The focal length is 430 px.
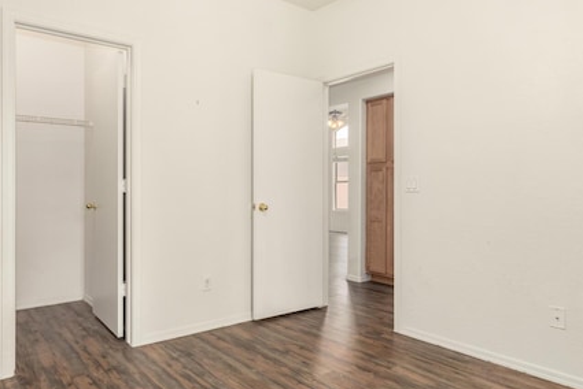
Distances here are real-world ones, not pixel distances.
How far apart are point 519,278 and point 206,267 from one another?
7.08 feet

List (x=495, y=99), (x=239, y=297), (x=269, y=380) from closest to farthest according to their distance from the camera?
(x=269, y=380) < (x=495, y=99) < (x=239, y=297)

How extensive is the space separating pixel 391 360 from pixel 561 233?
1279 millimetres

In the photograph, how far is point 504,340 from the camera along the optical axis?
292 cm

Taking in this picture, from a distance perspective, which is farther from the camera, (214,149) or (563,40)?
(214,149)

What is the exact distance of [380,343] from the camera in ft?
10.6

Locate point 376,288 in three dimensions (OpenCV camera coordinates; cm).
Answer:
(94, 106, 498)

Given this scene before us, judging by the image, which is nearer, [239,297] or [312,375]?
[312,375]

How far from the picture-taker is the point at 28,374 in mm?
2416

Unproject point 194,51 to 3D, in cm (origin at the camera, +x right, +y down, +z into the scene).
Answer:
(-77, -113, 328)

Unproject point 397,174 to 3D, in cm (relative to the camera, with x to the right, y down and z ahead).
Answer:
(82, -16, 350)

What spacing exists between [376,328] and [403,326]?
23 centimetres

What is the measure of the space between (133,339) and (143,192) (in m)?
1.05

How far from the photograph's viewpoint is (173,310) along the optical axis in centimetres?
316

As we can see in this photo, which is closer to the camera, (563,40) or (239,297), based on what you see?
(563,40)

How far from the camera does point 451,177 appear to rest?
3181mm

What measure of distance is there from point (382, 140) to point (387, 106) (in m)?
0.40

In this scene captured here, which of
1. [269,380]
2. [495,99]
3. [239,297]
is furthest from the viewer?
[239,297]

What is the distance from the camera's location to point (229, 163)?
138 inches

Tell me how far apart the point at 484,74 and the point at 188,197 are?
2.24m

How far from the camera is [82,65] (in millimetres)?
4049

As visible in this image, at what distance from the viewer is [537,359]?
278 cm

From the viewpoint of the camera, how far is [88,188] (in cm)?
384
